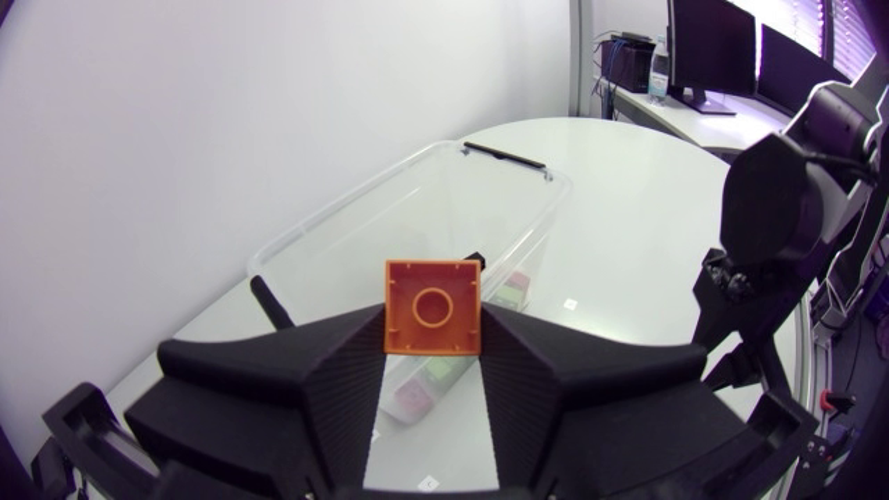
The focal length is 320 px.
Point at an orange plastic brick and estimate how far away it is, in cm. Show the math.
Position in the image: (434, 309)
Endpoints: (431, 260), (431, 354)
Size in the image = 354 - 260 = 94 px
Actual size: about 3.3 cm
Depth = focal length * actual size / size in the image = 320 * 3.3 / 94 = 11.2 cm
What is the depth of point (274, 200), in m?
0.519
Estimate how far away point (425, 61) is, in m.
0.655
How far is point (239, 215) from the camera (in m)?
0.474
